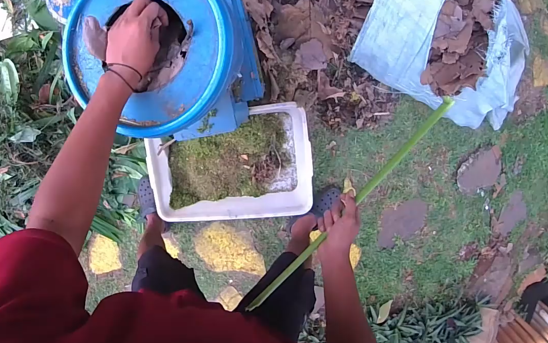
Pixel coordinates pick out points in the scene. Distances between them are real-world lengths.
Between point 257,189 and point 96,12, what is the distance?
102.3 centimetres

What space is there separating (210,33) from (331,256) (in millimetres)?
438

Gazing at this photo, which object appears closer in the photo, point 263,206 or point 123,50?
point 123,50

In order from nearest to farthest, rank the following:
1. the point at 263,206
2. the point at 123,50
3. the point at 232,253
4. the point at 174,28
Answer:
the point at 123,50
the point at 174,28
the point at 263,206
the point at 232,253

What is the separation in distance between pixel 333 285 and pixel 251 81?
57.4cm

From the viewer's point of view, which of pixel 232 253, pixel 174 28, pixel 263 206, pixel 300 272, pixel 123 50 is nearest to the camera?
pixel 123 50

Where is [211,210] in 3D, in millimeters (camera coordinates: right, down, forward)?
(-254, 164, 1288)

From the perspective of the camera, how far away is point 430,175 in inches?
54.23

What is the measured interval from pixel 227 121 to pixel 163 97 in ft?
1.018

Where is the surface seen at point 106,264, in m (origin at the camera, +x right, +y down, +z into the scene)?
(-0.865, 0.533, 1.483)

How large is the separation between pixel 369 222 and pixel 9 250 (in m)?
1.403

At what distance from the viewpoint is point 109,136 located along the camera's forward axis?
405mm

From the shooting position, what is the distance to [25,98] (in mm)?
1006

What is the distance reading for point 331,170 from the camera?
1352 mm

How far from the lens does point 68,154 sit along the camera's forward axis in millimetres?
333

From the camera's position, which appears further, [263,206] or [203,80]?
[263,206]

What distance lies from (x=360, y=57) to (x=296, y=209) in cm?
61.0

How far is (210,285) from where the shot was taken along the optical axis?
1.517m

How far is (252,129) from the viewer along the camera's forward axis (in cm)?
119.4

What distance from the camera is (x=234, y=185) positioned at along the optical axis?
4.411 feet

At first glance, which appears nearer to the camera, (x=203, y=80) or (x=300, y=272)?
(x=203, y=80)

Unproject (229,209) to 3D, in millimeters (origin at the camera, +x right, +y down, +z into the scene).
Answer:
(-176, 155, 1272)

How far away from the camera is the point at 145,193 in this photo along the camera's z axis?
1315 mm
